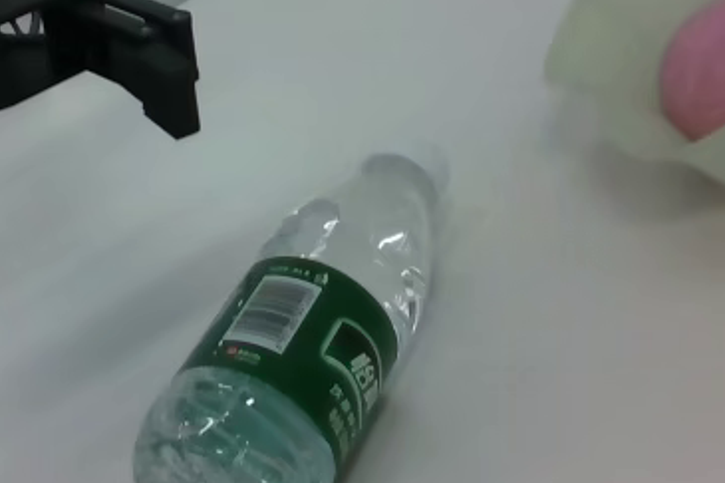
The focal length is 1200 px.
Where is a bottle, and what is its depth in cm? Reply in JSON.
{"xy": [245, 444], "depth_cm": 34.2}
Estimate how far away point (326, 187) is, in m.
0.549
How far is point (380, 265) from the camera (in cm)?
40.1
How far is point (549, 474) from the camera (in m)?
0.352
